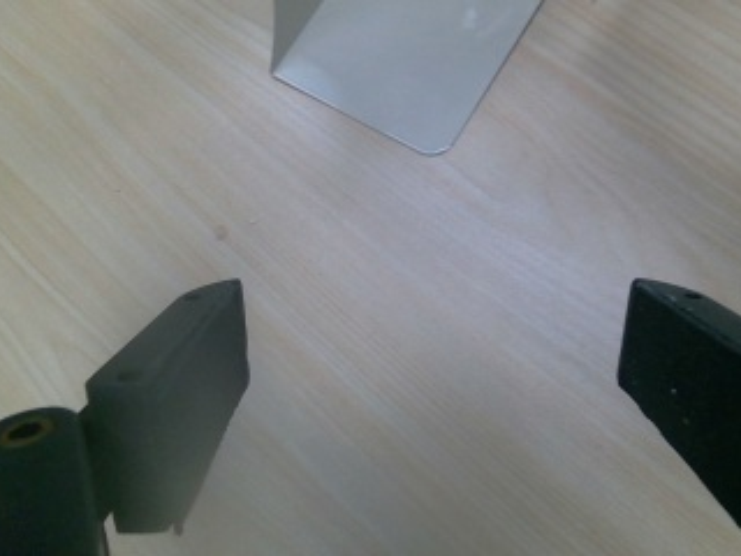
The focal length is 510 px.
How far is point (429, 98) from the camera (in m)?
0.206
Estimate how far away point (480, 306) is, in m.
0.188
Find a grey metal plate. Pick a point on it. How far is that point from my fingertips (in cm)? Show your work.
Where the fingertips would meet: at (428, 306), depth: about 11.2 cm
Grey metal plate: at (397, 61), depth: about 21.1 cm
Ahead = object depth - fingertip depth = 21.1 - 11.2 = 9.9 cm
Right of the fingertips: about -0.5 cm
Down from the fingertips: about -9.7 cm
Total distance = sqrt(ahead^2 + right^2 + down^2) = sqrt(9.9^2 + (-0.5)^2 + (-9.7)^2) = 13.9 cm
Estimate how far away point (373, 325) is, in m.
0.192
